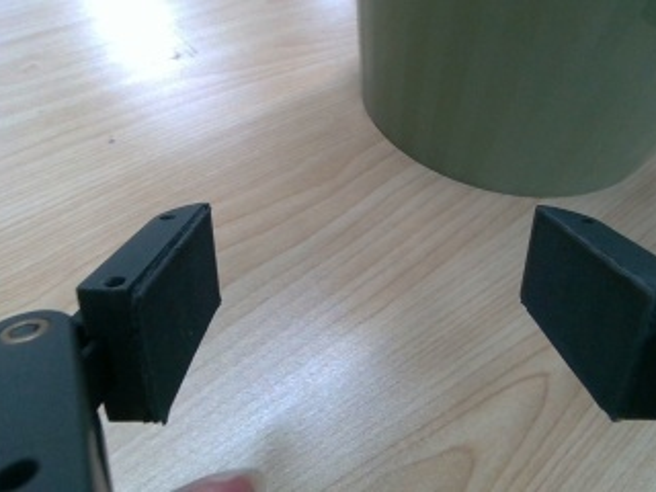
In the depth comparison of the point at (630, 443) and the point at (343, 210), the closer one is the point at (630, 443).
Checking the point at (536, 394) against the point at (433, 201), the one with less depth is the point at (536, 394).
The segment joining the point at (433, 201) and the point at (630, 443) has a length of 11.5 cm.
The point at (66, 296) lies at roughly 17.3 cm from the camera.
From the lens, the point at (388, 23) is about 17.8 cm away.
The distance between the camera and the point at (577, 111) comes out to 16.0 cm.
